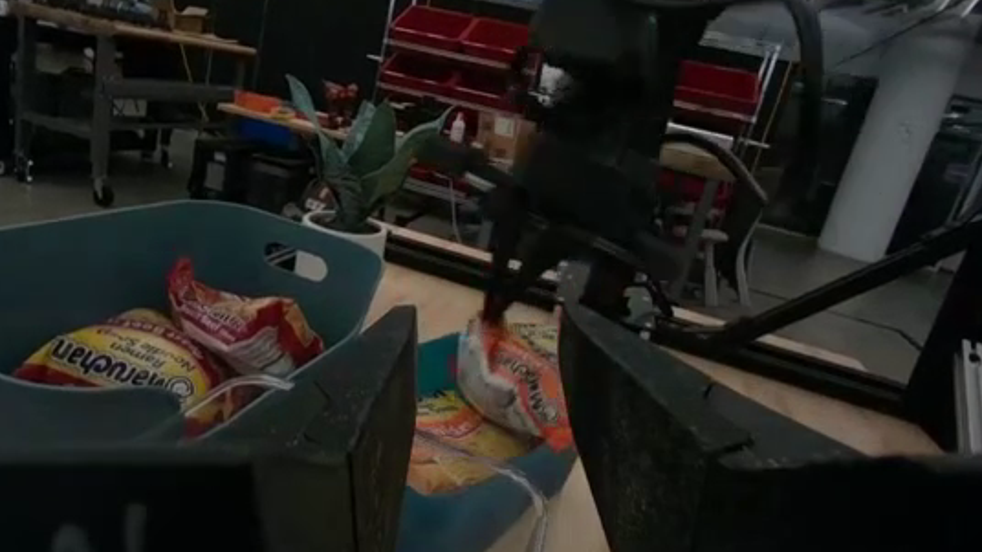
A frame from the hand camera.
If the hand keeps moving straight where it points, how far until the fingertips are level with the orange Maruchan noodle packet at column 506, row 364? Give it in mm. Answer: Along the gripper's pointing direction, the orange Maruchan noodle packet at column 506, row 364 lies ahead of the fingertips by 246mm.
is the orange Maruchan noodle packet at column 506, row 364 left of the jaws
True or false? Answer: false
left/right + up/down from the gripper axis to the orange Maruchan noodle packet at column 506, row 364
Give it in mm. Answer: The alignment correction needed for the orange Maruchan noodle packet at column 506, row 364 in the gripper's frame is 31mm right and 161mm down.
